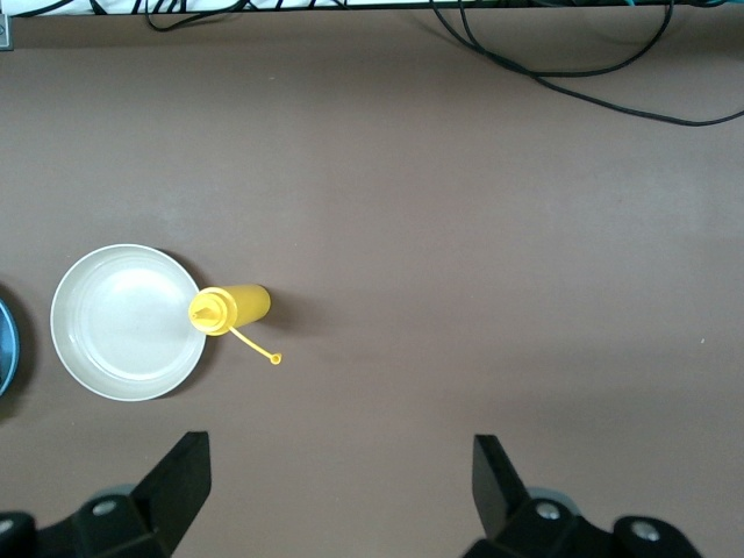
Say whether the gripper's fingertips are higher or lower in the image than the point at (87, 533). In the image, the gripper's fingertips appear higher than the point at (87, 533).
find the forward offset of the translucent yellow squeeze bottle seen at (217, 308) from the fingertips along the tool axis Roughly 27.2cm.
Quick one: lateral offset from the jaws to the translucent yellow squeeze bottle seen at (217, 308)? For the translucent yellow squeeze bottle seen at (217, 308): 13.7cm to the left.
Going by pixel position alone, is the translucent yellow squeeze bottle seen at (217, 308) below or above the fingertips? In the camera image, the translucent yellow squeeze bottle seen at (217, 308) is above the fingertips.
